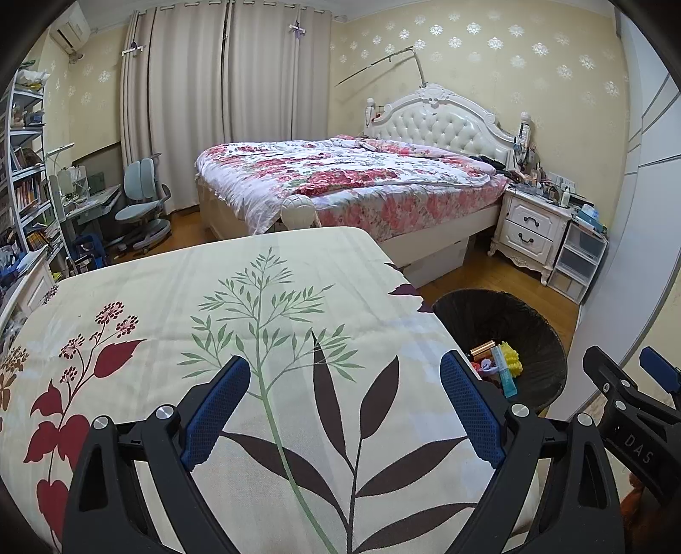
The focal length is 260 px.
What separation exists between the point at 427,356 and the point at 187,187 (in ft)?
9.716

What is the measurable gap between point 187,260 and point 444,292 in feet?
4.328

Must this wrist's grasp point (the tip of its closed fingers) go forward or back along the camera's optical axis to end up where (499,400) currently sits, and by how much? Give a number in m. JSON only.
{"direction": "back", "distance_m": 0.056}

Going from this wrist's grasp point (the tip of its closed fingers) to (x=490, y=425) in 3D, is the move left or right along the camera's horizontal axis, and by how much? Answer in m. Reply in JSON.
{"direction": "right", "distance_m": 0.049}

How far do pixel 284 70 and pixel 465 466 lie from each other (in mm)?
3453

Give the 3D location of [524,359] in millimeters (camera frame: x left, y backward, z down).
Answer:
(-347, -395, 140)

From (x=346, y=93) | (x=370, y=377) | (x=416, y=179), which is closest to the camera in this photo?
(x=370, y=377)

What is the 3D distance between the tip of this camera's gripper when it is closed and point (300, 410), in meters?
0.099

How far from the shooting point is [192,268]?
0.369 metres

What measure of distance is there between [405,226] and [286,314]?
2.739ft

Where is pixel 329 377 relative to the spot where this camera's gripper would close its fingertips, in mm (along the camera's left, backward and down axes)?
(11, -94, 47)

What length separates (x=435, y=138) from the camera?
2.089 meters

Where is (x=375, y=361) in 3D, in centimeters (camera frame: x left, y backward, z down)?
(-3.2, -24.3, 7.2)

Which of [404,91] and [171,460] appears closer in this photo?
[171,460]

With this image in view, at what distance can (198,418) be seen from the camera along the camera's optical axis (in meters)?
0.071

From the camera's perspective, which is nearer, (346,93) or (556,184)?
(556,184)

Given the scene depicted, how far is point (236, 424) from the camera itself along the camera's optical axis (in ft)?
0.582

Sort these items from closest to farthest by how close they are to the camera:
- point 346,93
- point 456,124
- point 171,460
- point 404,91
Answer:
point 171,460 → point 456,124 → point 404,91 → point 346,93

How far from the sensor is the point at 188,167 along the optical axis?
222.0 cm

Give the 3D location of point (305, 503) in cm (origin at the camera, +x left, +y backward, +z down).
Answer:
(2.5, -13.1, 14.8)

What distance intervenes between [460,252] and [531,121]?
137.7 cm

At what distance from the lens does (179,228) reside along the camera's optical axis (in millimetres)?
2166

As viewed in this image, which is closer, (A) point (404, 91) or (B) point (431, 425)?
(B) point (431, 425)

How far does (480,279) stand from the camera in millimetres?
1515

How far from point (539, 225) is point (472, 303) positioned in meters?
1.490

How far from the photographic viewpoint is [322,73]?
2.492m

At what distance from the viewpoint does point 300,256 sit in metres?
0.404
